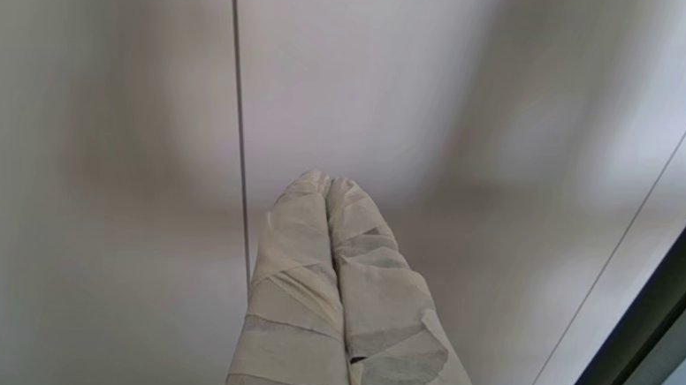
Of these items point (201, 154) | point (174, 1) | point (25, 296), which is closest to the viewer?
point (174, 1)

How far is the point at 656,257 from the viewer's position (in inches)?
30.30

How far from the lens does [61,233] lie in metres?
0.661

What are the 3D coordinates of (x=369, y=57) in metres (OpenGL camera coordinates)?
(0.024, 0.125, -0.548)

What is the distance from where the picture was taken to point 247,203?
0.657 meters

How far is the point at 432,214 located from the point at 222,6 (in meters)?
0.339

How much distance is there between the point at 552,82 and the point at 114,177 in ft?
1.504

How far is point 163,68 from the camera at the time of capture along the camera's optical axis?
0.533 metres

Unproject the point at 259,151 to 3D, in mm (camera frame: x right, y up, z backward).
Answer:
(-89, 45, -609)

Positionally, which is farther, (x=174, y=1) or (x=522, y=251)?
(x=522, y=251)

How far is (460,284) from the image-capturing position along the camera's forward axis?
784 millimetres

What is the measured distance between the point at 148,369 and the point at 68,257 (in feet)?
0.917

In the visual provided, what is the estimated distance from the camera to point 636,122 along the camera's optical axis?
624 millimetres

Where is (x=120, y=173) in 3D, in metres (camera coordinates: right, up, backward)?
(-0.243, 0.022, -0.609)

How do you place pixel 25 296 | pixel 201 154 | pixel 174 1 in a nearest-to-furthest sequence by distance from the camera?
pixel 174 1 < pixel 201 154 < pixel 25 296

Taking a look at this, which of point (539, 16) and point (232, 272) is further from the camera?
point (232, 272)

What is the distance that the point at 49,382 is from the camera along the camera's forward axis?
0.887 meters

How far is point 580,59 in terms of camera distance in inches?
22.39

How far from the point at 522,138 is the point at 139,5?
1.307 feet

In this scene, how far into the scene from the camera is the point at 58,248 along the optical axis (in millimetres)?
677

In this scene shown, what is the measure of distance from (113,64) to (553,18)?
1.307 feet

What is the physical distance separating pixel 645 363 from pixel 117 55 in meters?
0.809

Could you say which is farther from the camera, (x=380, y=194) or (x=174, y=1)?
(x=380, y=194)
